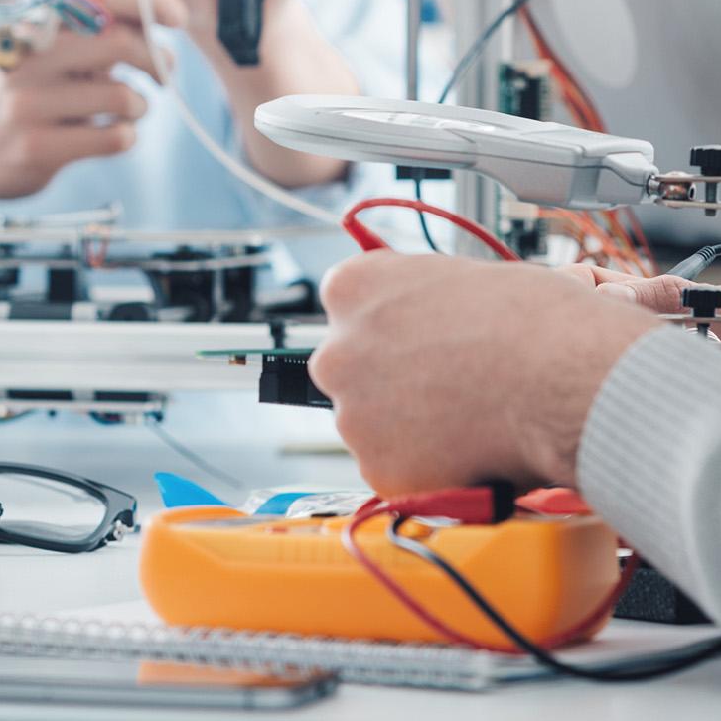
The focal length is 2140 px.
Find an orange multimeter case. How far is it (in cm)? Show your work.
Location: (352, 598)
Edge pixels: (142, 571), (619, 579)
Apparent size = √((619 - 142)² + (579 - 571)²) = 477 px
Actual size ≈ 13.9 cm
Distance = focal length · actual size / apparent size = 2140 · 13.9 / 477 = 62.4 cm
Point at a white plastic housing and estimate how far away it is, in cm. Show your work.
Location: (466, 144)
Edge pixels: (256, 110), (652, 175)
Apparent size = √((652 - 256)² + (175 - 110)²) = 401 px
Actual size ≈ 13.4 cm
Distance = focal length · actual size / apparent size = 2140 · 13.4 / 401 = 71.5 cm
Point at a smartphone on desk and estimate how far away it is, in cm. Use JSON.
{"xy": [94, 683], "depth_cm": 57.4}
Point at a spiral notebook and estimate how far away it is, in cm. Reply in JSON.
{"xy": [287, 648], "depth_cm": 59.5}
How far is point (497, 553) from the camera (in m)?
0.614
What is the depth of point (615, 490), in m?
0.624
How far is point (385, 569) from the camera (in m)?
0.615
